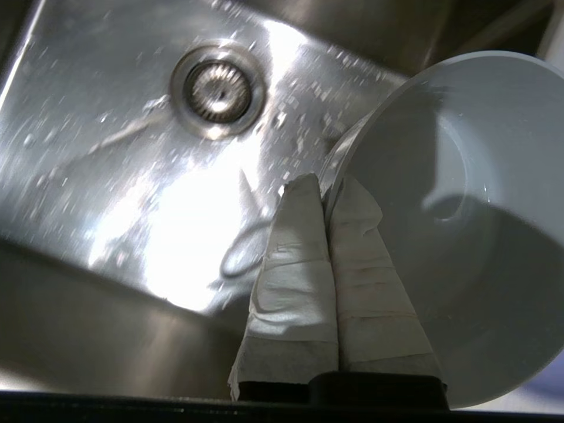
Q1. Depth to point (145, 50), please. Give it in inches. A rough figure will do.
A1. 18

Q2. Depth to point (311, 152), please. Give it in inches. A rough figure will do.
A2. 19

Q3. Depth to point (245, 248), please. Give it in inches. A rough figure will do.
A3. 19

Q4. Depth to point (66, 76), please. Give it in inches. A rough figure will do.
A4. 18

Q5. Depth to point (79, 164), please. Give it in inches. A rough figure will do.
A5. 18

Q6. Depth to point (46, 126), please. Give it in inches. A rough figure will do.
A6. 18

